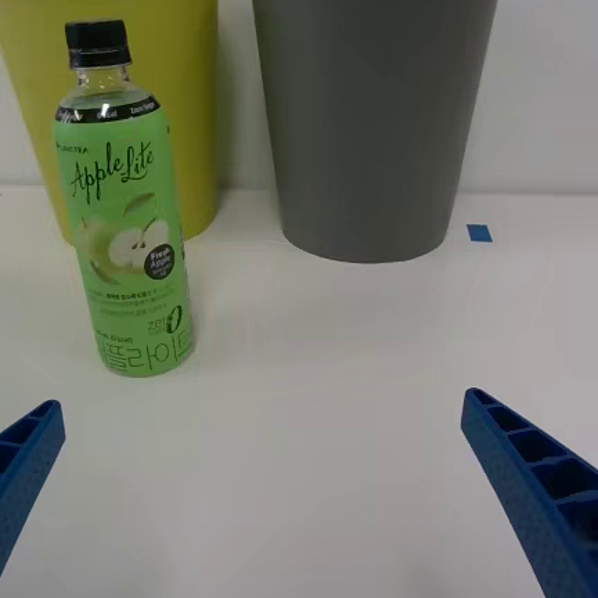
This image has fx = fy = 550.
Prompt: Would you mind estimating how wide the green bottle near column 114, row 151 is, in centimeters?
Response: 5.9 cm

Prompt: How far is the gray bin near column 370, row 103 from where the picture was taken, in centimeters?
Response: 39.2 cm

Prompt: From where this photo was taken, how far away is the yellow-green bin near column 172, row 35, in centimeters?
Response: 41.8 cm

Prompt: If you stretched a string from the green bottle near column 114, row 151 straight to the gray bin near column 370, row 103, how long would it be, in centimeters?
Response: 20.2 cm

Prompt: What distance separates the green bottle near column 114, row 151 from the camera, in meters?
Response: 0.272 m

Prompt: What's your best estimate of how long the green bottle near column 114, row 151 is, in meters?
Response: 0.204 m

